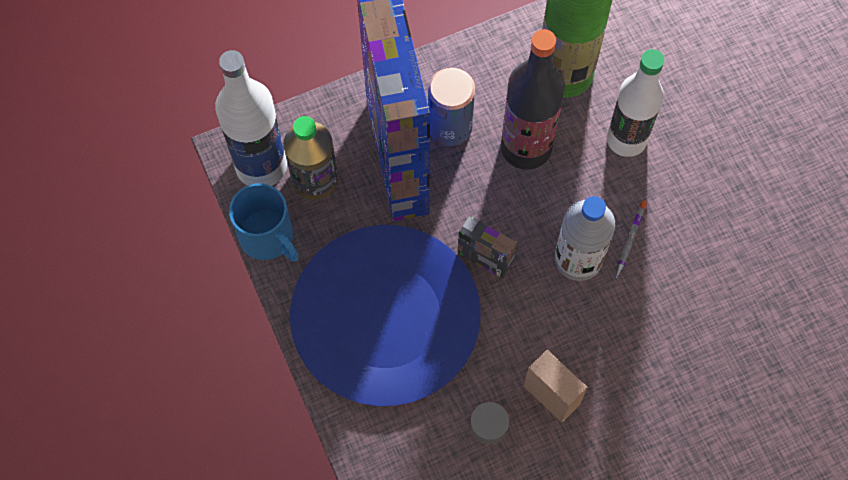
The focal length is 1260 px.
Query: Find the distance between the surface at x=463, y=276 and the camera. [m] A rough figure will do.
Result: 1.8
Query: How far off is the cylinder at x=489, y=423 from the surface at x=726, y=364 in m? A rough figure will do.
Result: 0.3
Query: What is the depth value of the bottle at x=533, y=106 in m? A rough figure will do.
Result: 1.7
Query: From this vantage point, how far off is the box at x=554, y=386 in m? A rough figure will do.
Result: 1.6
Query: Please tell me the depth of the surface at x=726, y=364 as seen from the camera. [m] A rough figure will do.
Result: 1.7
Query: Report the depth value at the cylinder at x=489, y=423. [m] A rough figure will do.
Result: 1.7
